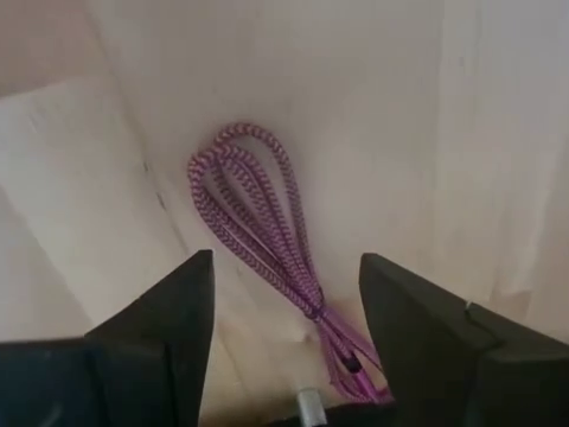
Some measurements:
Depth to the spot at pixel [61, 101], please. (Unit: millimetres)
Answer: 102 millimetres or so.
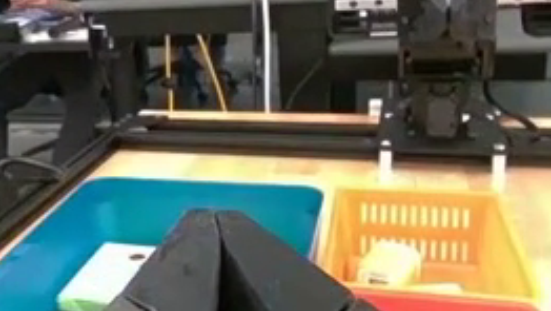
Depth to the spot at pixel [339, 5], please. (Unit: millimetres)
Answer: 570 millimetres or so.
